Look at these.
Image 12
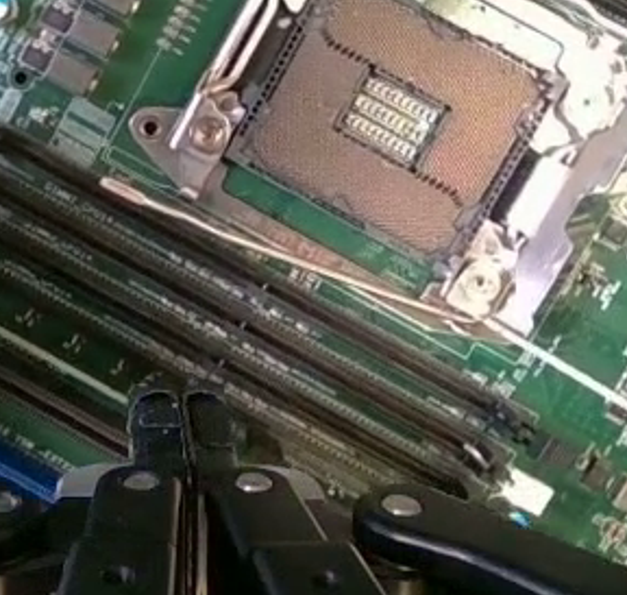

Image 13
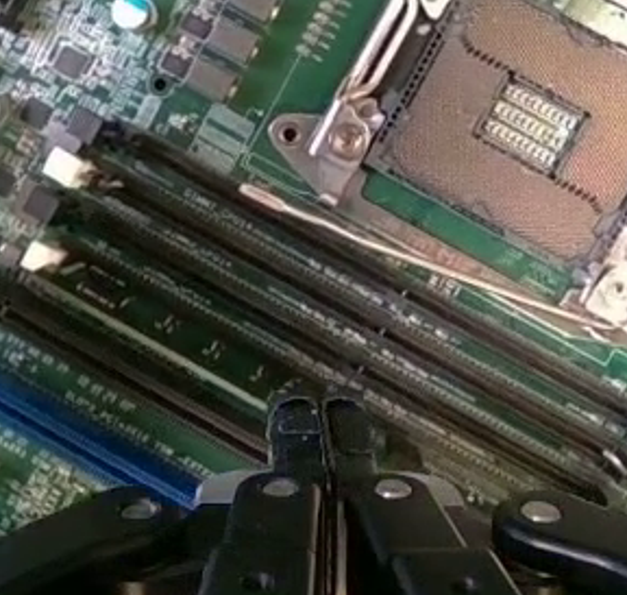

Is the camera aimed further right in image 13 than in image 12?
No

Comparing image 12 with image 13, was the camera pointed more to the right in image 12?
Yes

